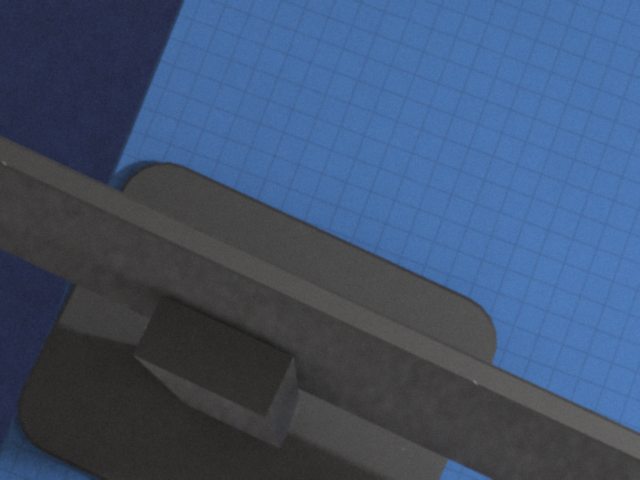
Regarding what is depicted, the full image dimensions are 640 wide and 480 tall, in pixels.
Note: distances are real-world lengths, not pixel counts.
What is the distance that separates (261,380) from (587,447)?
6.82 inches

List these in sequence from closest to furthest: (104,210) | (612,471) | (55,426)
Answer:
(104,210), (612,471), (55,426)

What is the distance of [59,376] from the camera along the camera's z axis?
0.930 m

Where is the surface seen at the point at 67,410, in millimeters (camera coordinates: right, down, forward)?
(-133, 90, 927)

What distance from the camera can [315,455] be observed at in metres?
0.924

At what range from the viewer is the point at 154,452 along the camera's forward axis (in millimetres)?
924

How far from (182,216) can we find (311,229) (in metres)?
0.070

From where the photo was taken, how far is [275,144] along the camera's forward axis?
0.961 meters

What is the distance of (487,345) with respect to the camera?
3.062ft

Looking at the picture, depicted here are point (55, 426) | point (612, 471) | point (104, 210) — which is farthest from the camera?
point (55, 426)

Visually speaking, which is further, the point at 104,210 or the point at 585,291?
the point at 585,291

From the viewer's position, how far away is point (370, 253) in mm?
942

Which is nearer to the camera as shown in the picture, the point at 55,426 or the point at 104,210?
the point at 104,210

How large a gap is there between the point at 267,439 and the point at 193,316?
0.225m

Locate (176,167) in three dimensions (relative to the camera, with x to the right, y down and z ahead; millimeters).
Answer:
(-77, -39, 949)

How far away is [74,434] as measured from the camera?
36.44 inches

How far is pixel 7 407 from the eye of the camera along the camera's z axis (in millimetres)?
1775

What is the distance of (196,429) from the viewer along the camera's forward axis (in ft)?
3.038

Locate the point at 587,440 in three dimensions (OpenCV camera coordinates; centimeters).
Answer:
(7.7, 5.7, 50.3)

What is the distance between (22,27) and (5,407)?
0.397 m

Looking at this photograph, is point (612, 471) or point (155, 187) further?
point (155, 187)

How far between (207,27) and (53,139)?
0.875 meters

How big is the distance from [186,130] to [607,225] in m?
0.235
